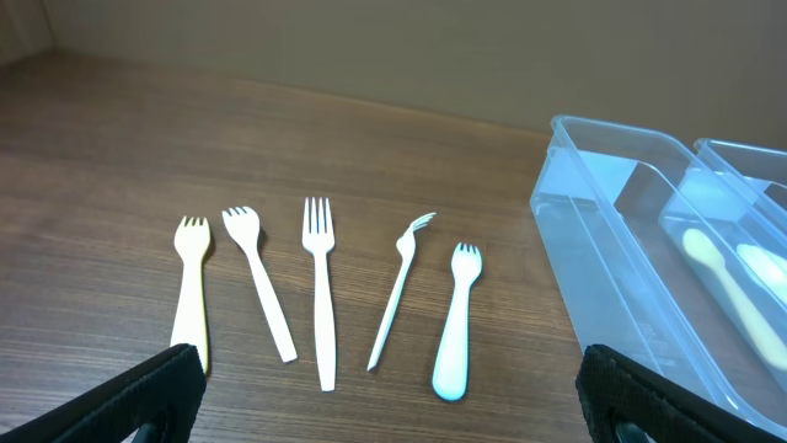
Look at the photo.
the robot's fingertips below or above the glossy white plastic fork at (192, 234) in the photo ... below
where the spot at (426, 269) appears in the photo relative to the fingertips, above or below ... above
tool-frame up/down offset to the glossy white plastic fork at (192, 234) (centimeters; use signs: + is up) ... -8
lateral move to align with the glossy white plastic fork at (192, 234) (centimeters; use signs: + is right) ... -16
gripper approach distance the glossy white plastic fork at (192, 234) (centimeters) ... 21
